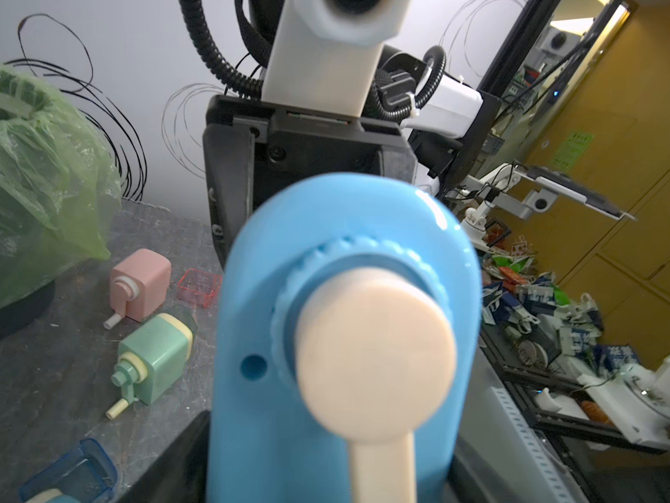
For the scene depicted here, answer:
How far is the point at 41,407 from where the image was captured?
0.291 meters

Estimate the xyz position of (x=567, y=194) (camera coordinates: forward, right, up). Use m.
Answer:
(0.538, 0.402, 0.092)

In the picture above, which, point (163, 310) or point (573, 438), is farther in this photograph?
point (573, 438)

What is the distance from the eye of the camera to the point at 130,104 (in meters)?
0.585

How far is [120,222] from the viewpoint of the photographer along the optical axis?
556 mm

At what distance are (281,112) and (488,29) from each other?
0.673 meters

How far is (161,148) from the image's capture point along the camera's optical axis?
2.079 ft

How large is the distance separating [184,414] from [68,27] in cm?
67.2

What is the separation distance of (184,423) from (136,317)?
0.165 meters

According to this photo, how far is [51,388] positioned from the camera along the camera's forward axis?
1.007 ft

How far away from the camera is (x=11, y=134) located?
0.756ft

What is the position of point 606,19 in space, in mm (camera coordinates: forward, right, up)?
(486, 416, 334)

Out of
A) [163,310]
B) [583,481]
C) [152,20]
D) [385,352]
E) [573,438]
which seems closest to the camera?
[385,352]

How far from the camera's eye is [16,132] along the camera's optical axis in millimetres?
234

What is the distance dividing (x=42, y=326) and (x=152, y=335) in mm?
171

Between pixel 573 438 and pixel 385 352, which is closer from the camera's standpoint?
pixel 385 352

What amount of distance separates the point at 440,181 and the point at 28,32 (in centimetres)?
77.5

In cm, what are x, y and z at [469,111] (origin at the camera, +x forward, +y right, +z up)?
(38.3, 16.8, 16.4)

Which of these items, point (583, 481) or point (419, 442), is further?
point (583, 481)

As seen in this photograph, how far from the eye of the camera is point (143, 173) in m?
0.655

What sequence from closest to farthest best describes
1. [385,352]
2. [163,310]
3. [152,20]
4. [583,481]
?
[385,352] → [163,310] → [152,20] → [583,481]

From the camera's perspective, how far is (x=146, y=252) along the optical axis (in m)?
0.416

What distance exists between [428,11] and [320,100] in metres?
0.597
